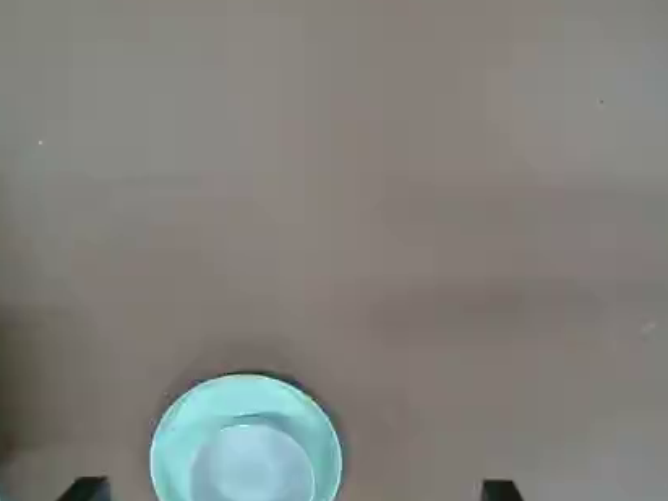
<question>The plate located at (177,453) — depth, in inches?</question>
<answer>23.8</answer>
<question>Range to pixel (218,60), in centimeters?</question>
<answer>56.7</answer>
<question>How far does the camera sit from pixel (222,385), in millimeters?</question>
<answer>593</answer>
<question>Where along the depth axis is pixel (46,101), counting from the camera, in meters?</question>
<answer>0.566</answer>
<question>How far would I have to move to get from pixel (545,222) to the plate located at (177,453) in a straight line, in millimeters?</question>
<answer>418</answer>
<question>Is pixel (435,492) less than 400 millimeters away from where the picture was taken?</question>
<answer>No</answer>
